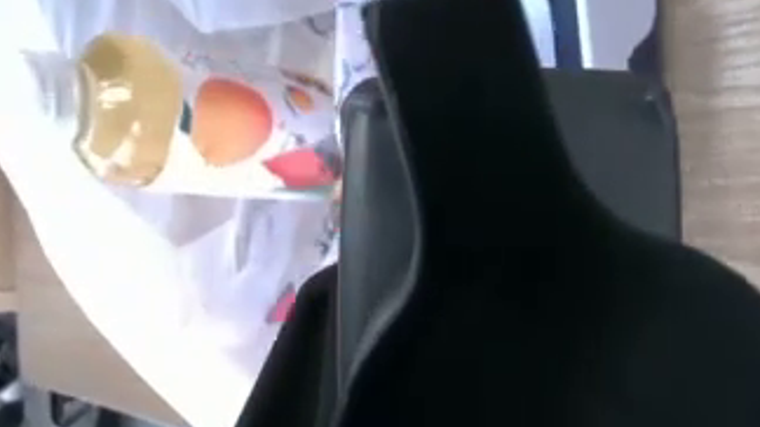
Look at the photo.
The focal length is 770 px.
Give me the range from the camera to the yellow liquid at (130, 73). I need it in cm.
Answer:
32.6cm
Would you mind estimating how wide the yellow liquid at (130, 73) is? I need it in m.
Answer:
0.039m
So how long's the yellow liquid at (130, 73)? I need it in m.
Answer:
0.063m
